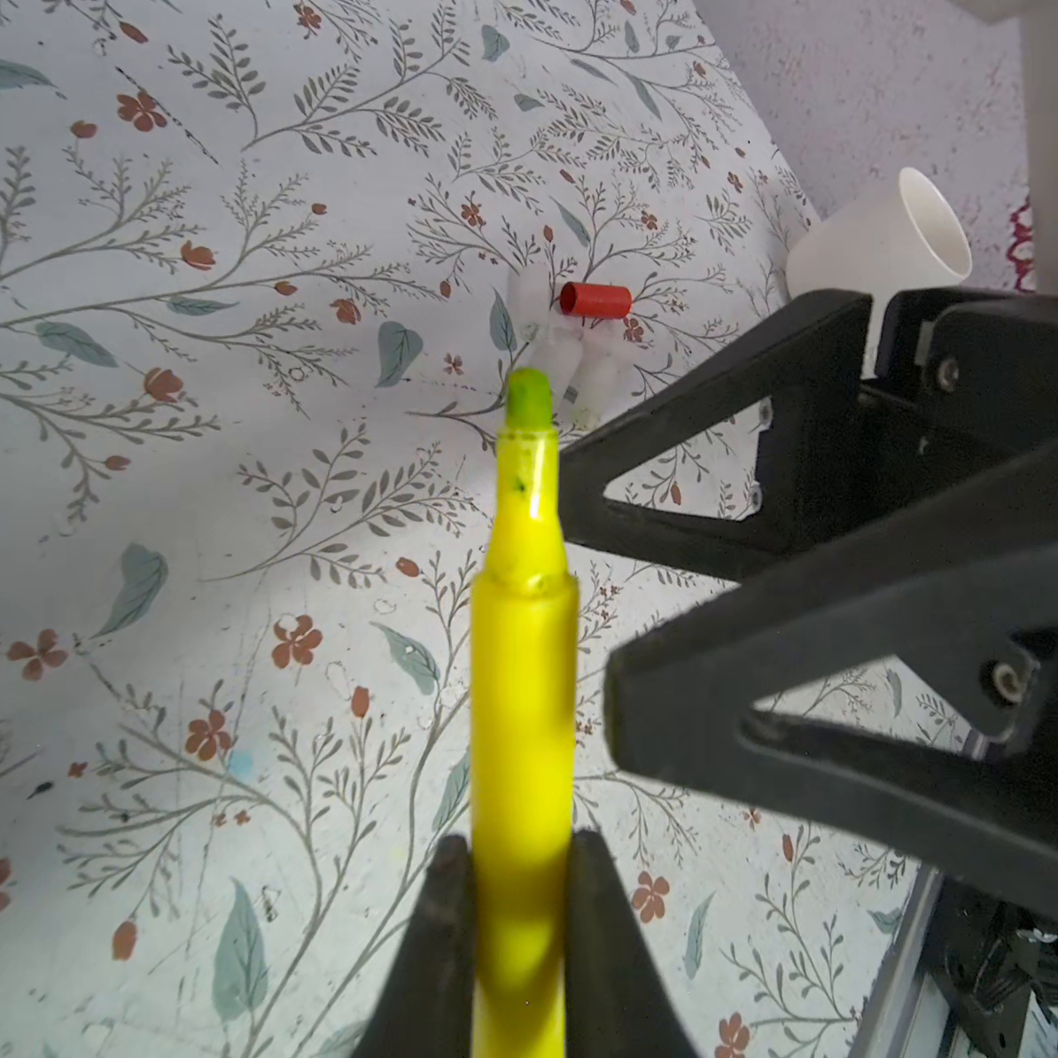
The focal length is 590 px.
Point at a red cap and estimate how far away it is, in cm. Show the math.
Position in the image: (595, 299)
Edges: (557, 298), (632, 305)
Apparent span = √((632 - 557)² + (305 - 298)²) = 75 px
Actual span ≈ 4.2 cm
Distance from the camera = focal length × actual span / apparent span = 590 × 4.2 / 75 = 33.0 cm
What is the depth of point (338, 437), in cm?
23.2
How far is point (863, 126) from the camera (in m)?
0.520
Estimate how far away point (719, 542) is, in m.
0.139
